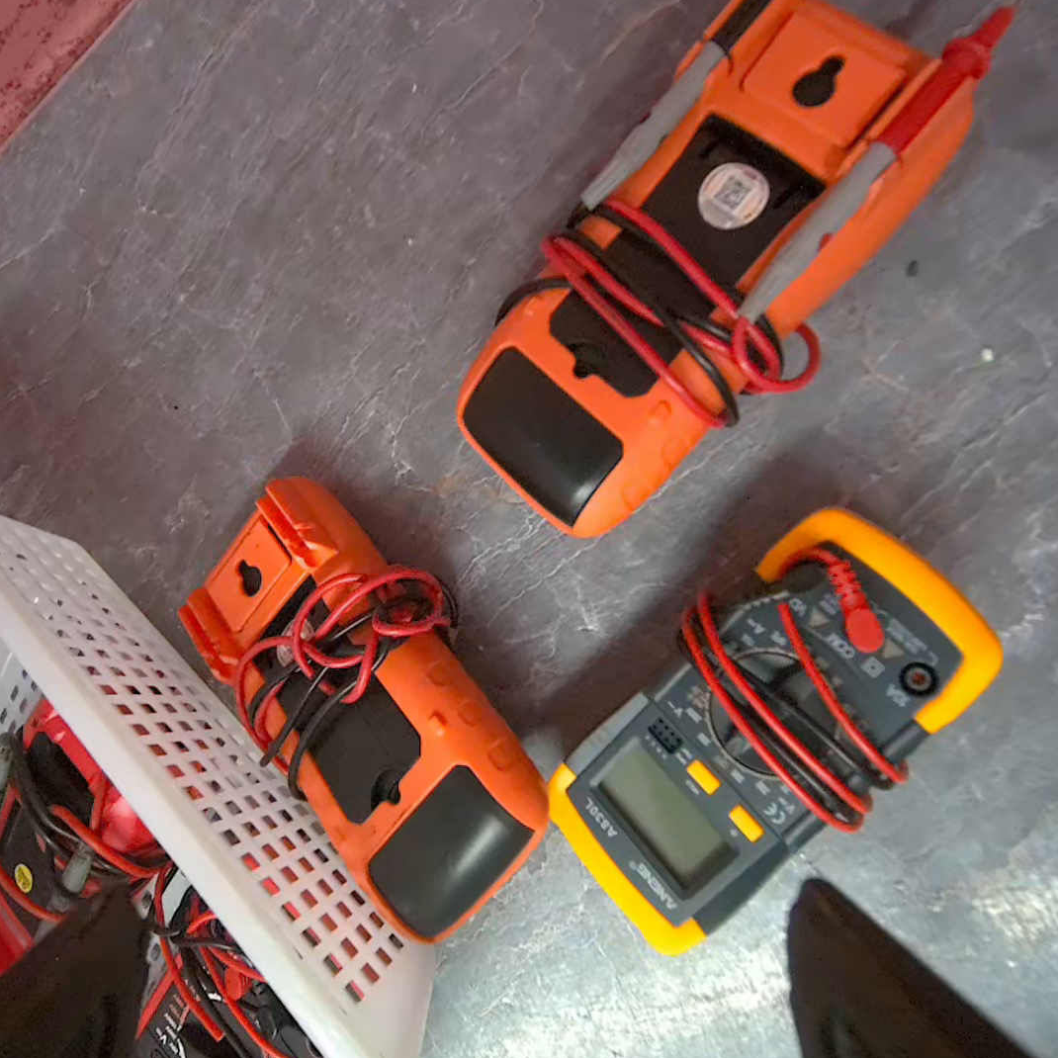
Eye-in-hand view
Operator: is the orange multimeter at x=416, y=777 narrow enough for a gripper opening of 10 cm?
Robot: Yes
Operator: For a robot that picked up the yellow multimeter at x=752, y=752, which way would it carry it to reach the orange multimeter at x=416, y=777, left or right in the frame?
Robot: Left
